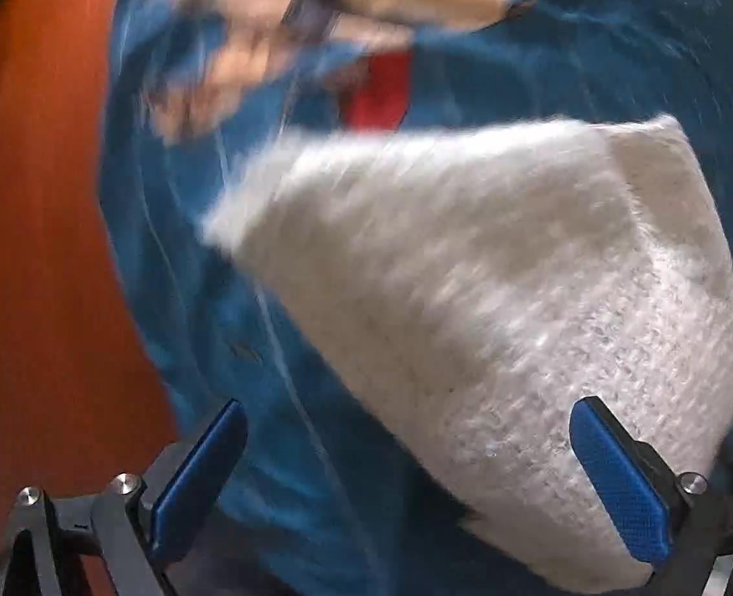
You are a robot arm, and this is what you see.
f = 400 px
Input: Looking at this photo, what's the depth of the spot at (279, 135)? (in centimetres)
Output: Relative to the camera, the spot at (279, 135) sits at a depth of 19.3 cm.
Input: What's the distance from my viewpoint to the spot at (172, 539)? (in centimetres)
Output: The distance between the lens and the spot at (172, 539) is 6.4 cm.
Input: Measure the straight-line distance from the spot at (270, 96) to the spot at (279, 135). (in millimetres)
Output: The real-world distance between the spot at (270, 96) and the spot at (279, 135) is approximately 26 mm.
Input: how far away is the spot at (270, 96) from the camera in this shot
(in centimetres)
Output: Relative to the camera, the spot at (270, 96) sits at a depth of 19.4 cm.
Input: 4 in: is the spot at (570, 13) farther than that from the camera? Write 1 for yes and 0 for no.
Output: 1
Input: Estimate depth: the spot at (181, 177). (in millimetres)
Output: The spot at (181, 177) lies at roughly 200 mm from the camera.
